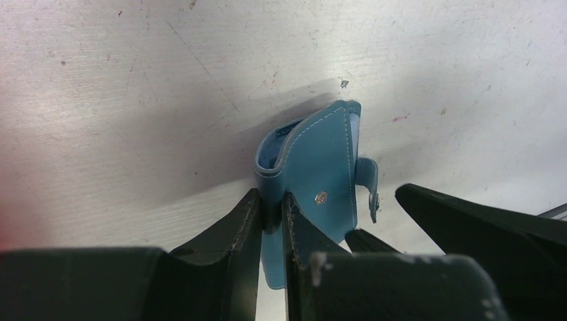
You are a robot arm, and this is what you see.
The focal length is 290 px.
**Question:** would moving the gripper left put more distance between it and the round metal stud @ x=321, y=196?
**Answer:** yes

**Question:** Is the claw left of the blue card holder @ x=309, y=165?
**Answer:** yes

